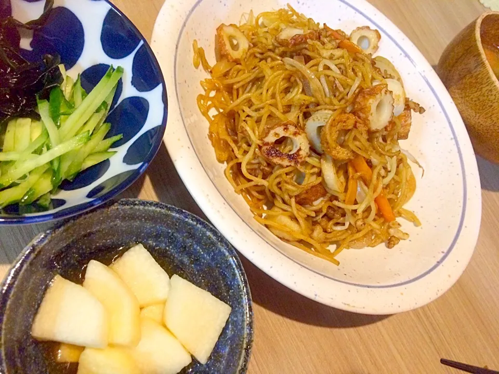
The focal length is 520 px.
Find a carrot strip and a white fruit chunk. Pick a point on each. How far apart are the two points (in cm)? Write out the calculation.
Carrot strip: at (367, 179), depth ≈ 32.9 cm
White fruit chunk: at (195, 317), depth ≈ 27.2 cm
Difference across the image ≈ 12.5 cm
Depth difference = 32.9 − 27.2 = 5.7 cm
Total distance = √(difference across the image² + depth difference²) = √(12.5² + 5.7²) = 13.7 cm
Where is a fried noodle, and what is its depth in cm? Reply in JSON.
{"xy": [309, 132], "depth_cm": 31.9}
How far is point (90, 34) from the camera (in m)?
0.29
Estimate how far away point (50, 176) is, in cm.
25.9
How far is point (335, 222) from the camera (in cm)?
33.4
